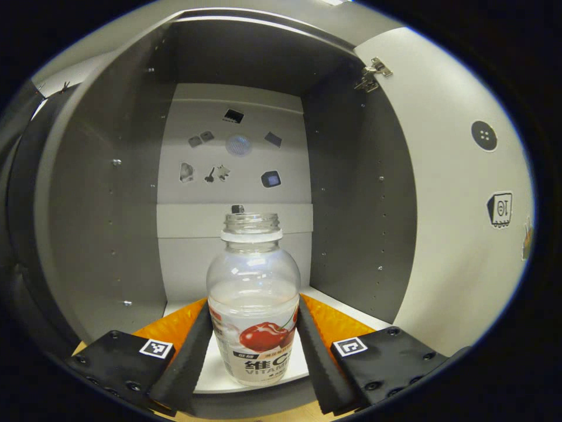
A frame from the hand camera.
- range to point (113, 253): 13.3 cm
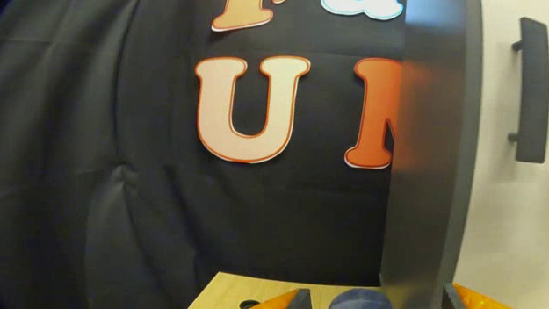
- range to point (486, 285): 19.4 cm
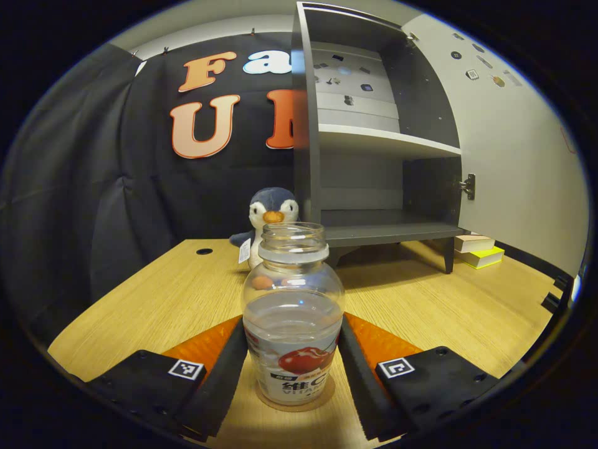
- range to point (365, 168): 56.5 cm
